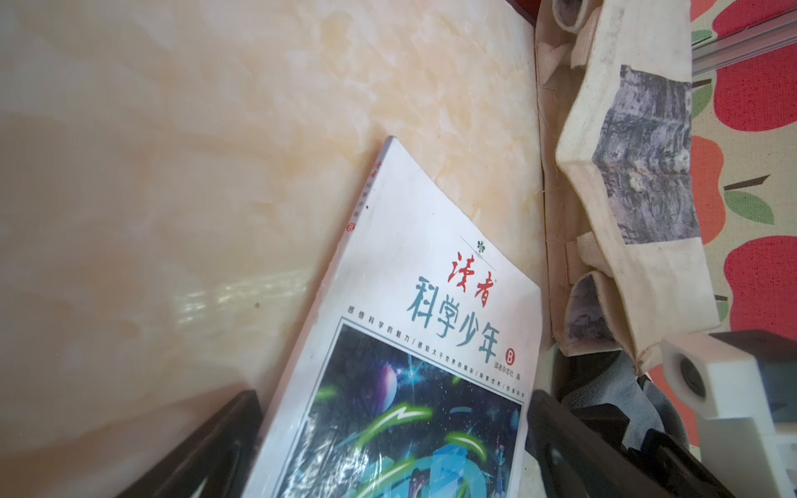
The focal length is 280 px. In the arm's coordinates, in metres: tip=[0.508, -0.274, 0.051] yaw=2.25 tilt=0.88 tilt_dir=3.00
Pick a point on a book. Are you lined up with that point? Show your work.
Book: at (409, 336)
Where the gripper would land if lowered straight down: (346, 376)
Gap right in the image ~ 0.037 m
Gap up in the image ~ 0.010 m
Image right, in the arm's axes = (cos(yaw), sin(yaw)) = (cos(2.25), sin(2.25)) = (-0.628, 0.778)
Image up, in the arm's axes = (-sin(yaw), cos(yaw)) = (-0.778, -0.628)
Move = gap right * image right + gap up * image up = 0.037 * (-0.628, 0.778) + 0.010 * (-0.778, -0.628) = (-0.031, 0.023) m
Goal = tip + move = (0.508, -0.274) + (-0.031, 0.023) = (0.477, -0.251) m
Distance to move = sqrt((-0.031)**2 + 0.023**2) = 0.039 m
Lined up (within 0.02 m)? 0.039 >= 0.02, so no
